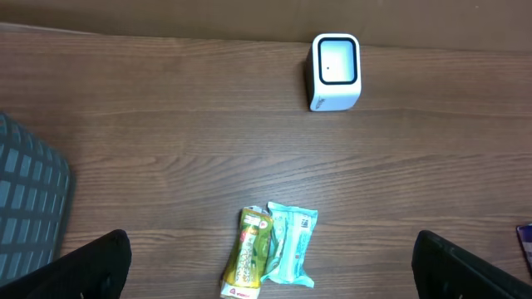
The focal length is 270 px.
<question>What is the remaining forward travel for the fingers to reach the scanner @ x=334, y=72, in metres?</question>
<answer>Roughly 0.424 m</answer>
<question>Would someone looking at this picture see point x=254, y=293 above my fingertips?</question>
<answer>No</answer>
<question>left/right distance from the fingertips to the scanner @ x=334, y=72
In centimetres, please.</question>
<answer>Right 11.9 cm</answer>
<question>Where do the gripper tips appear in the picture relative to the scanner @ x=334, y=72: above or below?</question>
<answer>Below</answer>
